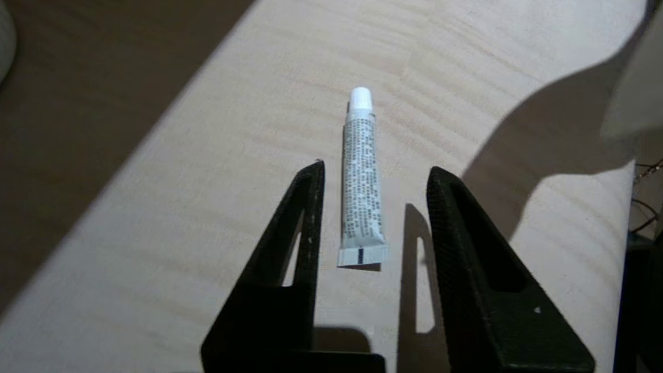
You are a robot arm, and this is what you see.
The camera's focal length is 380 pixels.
As for point <542, 369> and point <376, 98>, the farther away is point <376, 98>.
From where the picture was taken, point <574, 234> is about 15.2 centimeters away.
The estimated distance from point <231, 256> to point <351, 339> is 5.0 centimeters.
